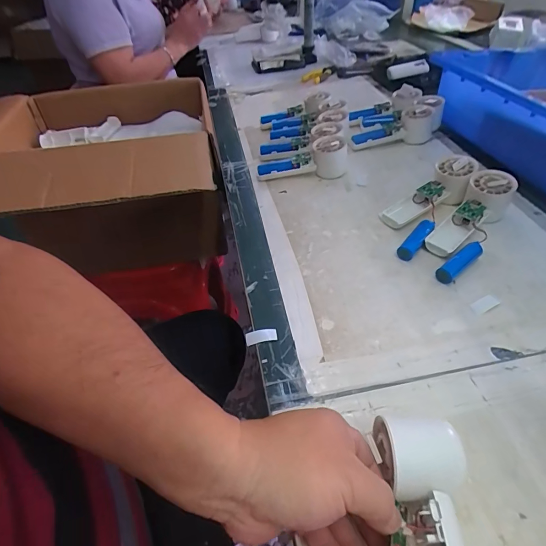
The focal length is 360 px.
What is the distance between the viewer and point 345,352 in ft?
1.220

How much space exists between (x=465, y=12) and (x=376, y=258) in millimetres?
1165

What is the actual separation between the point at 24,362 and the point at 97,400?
0.175ft

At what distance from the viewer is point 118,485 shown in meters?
0.276

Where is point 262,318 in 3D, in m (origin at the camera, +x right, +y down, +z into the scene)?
(-0.012, 0.052, 0.411)

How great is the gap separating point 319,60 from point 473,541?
1.140 meters

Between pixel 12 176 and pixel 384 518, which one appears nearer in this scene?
pixel 384 518

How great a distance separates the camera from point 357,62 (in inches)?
37.29

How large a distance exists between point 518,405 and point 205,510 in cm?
28.7

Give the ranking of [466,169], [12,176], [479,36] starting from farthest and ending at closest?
[479,36] > [12,176] > [466,169]

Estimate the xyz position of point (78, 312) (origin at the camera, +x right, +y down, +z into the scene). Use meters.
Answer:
(-0.130, 0.026, 0.239)

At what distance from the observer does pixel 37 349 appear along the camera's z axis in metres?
0.225

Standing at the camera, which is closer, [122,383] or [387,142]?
[122,383]

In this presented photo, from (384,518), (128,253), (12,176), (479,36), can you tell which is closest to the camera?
(384,518)

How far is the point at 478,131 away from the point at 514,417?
0.519 m

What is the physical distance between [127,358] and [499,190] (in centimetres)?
49.0

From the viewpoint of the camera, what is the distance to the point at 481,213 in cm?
47.1

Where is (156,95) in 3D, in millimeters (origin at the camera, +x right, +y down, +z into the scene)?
(-263, -402, 810)

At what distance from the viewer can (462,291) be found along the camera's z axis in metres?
0.420

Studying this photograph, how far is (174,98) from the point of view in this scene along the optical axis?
0.806m

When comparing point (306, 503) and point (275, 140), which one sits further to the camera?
point (275, 140)

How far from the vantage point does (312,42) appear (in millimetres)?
1009

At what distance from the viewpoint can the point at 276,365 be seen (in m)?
0.368
